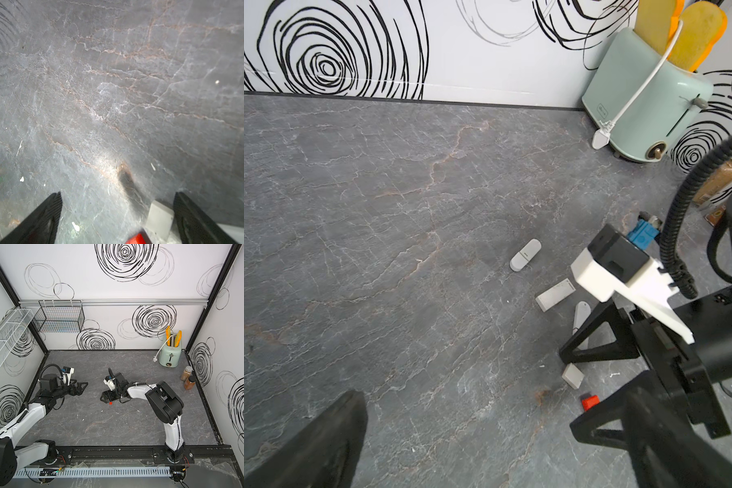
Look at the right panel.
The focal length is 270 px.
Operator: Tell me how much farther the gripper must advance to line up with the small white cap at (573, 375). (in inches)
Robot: I'd say 5.4 inches.
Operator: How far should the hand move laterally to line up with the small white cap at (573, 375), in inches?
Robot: 3.3 inches to the right, approximately.
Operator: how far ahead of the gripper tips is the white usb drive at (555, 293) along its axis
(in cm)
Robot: 20.7 centimetres more.
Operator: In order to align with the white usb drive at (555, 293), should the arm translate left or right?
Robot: It's right for the white usb drive at (555, 293).
